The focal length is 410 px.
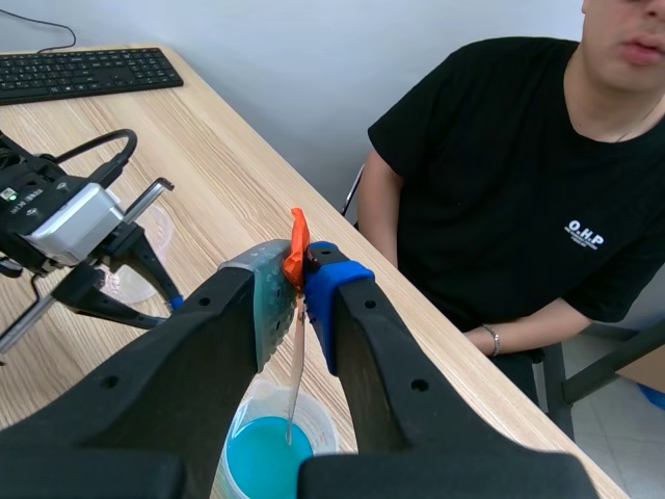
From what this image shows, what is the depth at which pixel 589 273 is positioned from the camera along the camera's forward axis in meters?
0.654

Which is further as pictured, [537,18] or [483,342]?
[537,18]

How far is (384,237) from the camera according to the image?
766 millimetres

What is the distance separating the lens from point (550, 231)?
64.6 cm

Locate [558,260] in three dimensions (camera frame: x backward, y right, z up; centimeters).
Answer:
(-65.5, 35.6, -2.2)

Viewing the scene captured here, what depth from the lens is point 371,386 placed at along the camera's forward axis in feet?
0.242

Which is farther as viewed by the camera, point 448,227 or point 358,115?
point 358,115

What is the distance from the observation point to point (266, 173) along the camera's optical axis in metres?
0.666

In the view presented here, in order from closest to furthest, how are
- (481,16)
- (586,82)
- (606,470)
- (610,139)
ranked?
(586,82), (610,139), (481,16), (606,470)

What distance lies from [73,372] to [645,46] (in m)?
0.693

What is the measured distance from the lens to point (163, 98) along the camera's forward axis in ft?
2.373

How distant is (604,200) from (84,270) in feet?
2.193

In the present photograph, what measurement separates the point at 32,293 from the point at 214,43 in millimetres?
628

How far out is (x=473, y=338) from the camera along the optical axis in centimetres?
70.1

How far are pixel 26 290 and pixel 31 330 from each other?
52 mm

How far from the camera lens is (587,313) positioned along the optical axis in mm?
706

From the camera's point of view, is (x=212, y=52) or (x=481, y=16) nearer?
(x=481, y=16)

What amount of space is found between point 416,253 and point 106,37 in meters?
0.772

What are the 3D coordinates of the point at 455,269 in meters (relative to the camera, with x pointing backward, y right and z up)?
(-0.720, 0.206, -0.040)

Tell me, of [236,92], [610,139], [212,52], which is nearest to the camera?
[610,139]

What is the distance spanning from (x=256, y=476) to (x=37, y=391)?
0.219m

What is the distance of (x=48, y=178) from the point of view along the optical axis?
0.296 m

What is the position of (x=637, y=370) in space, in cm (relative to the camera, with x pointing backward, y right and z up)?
(-110.0, 81.8, -33.9)
